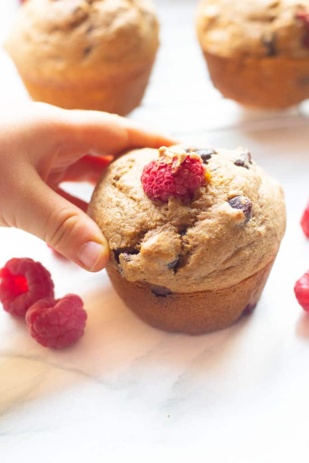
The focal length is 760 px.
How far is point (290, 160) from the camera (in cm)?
37.3
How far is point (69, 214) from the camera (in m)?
0.263
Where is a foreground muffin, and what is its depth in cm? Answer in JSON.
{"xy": [190, 233], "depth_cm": 25.8}
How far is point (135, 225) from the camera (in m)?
0.264
